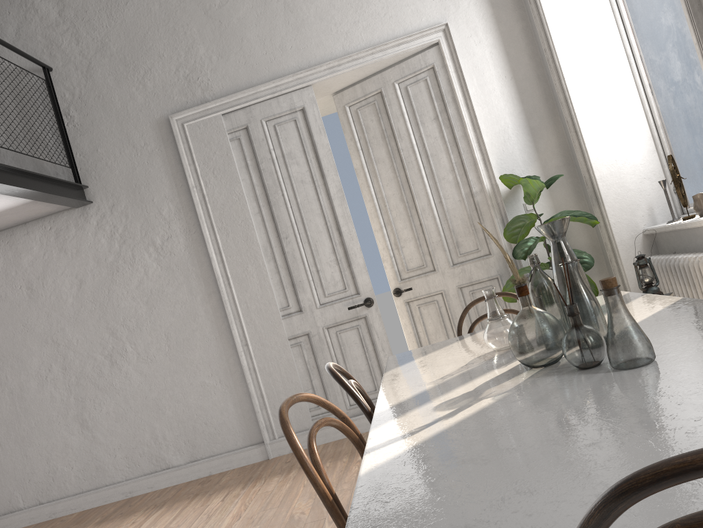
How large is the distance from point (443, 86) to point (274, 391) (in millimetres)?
2815

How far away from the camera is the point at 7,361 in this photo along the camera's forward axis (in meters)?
5.20

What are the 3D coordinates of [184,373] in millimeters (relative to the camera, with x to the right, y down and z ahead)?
(-1387, 865, 5051)

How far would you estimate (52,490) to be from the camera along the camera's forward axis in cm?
516

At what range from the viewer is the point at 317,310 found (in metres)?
4.96

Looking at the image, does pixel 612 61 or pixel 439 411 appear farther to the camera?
pixel 612 61

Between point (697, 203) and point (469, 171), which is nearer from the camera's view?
point (697, 203)

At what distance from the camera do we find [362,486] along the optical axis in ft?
3.78

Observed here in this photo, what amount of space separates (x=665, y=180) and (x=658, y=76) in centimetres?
70

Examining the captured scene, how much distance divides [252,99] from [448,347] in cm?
319

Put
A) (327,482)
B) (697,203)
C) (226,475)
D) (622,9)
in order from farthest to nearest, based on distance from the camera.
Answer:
(226,475) > (622,9) > (697,203) > (327,482)

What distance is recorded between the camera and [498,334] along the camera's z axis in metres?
2.11

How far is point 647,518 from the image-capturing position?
28.7 inches

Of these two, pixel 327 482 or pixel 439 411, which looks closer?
pixel 327 482

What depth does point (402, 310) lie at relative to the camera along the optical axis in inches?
208

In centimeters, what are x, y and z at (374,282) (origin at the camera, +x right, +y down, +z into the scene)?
(177, 105, 4680)

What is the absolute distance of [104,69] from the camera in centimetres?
512

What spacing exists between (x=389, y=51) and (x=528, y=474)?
443 centimetres

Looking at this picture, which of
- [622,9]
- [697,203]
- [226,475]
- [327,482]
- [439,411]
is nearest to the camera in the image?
[327,482]

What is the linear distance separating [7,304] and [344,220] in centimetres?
297

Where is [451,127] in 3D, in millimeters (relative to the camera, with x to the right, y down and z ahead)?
(806, -1142, 4914)

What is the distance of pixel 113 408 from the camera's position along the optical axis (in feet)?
16.8

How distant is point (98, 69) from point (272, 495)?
3726 mm
